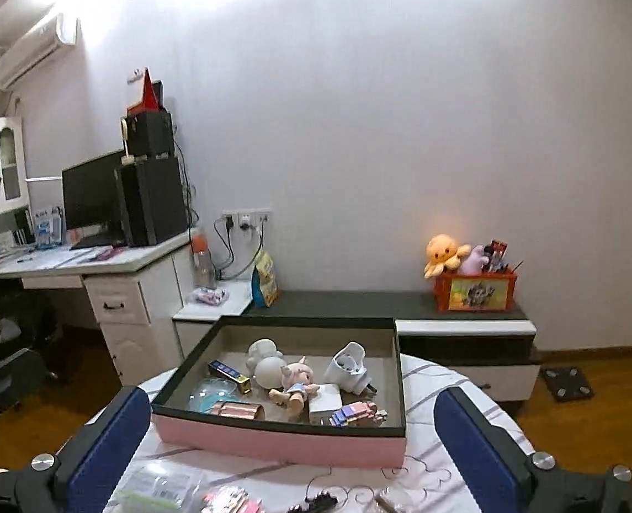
farther from camera (the white plug adapter @ (351, 367) vs the orange toy bin @ (475, 291)): The orange toy bin.
true distance the dark rectangular case @ (230, 373) to the pink-and-blue block toy @ (354, 412): 7.6 in.
more distant of the small doll @ (296, 385) / the desk @ (90, 267): The desk.
